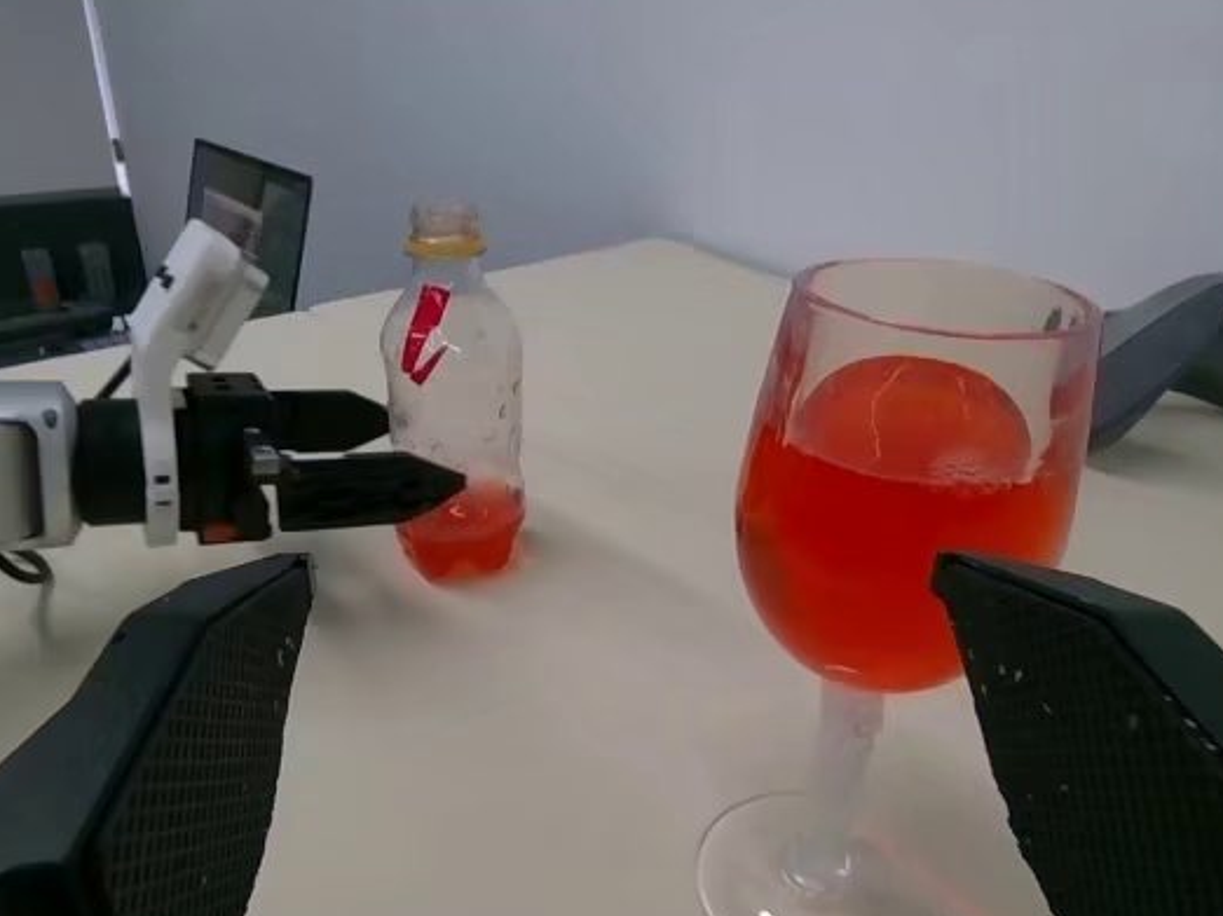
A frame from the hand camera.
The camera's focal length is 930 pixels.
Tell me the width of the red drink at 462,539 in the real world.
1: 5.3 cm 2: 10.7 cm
1

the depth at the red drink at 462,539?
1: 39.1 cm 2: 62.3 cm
1

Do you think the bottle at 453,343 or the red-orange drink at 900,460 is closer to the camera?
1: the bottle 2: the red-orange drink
2

